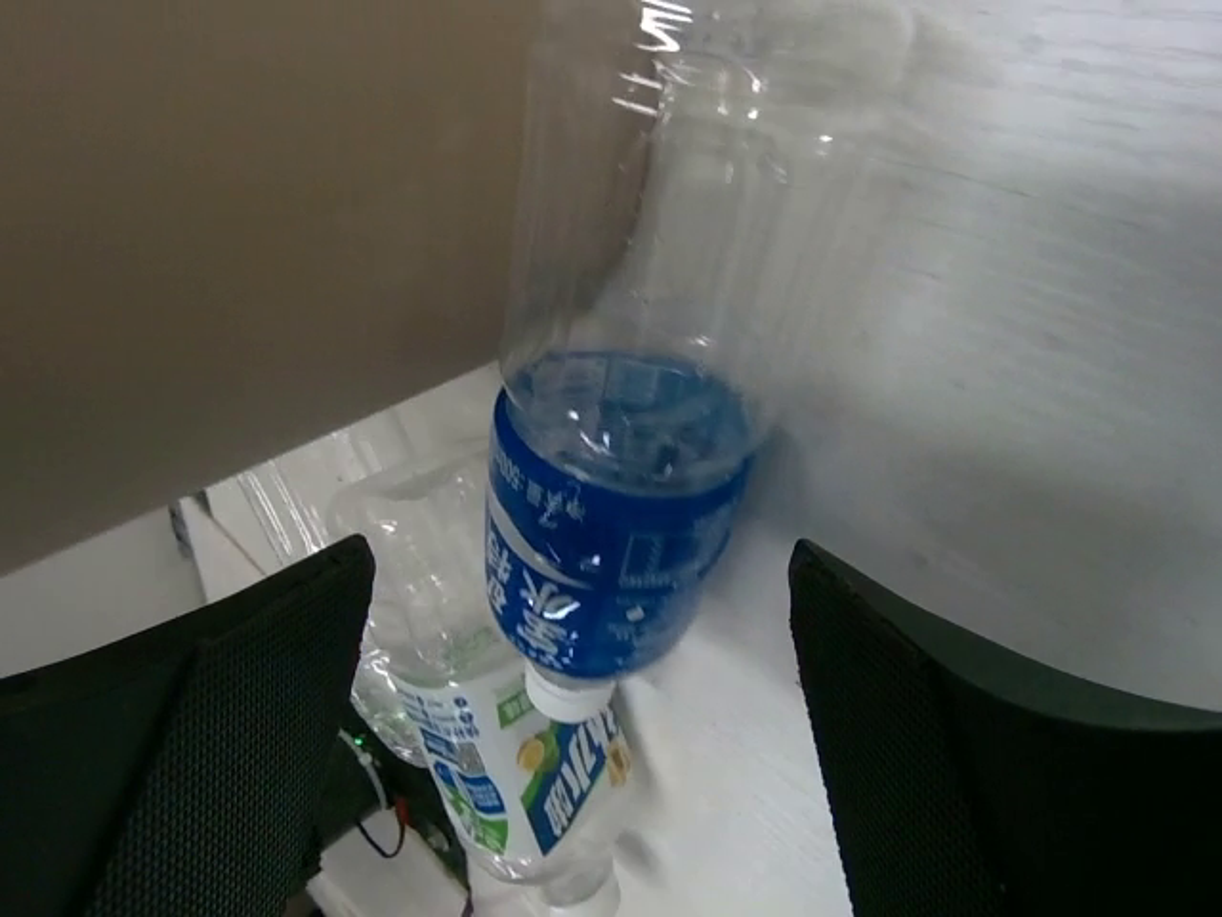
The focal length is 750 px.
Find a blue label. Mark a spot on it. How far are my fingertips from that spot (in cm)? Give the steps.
Where the fingertips would meet: pixel (579, 553), depth ~ 14.9 cm
Blue label: pixel (596, 568), depth ~ 17.2 cm
Ahead = object depth - fingertip depth = 17.2 - 14.9 = 2.3 cm
Right of the fingertips ~ 0.3 cm
Down from the fingertips ~ 0.6 cm
Distance = sqrt(ahead**2 + right**2 + down**2) = sqrt(2.3**2 + 0.3**2 + 0.6**2) = 2.4 cm
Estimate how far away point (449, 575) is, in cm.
27.3
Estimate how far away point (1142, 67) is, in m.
0.119
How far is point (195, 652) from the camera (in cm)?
8.7
